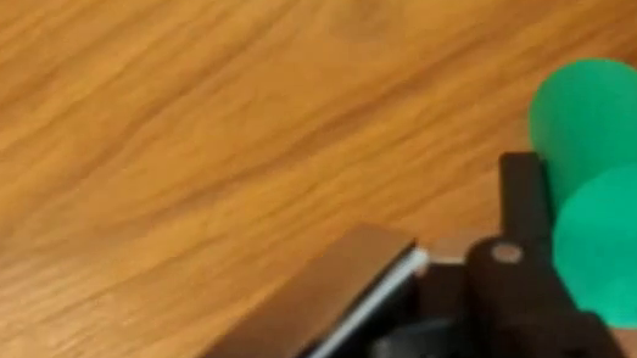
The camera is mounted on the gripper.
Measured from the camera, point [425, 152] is 24.7 cm away.
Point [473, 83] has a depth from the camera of 23.7 cm.
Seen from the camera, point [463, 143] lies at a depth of 24.3 cm.
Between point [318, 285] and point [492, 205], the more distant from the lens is point [492, 205].
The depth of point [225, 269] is 27.5 cm.
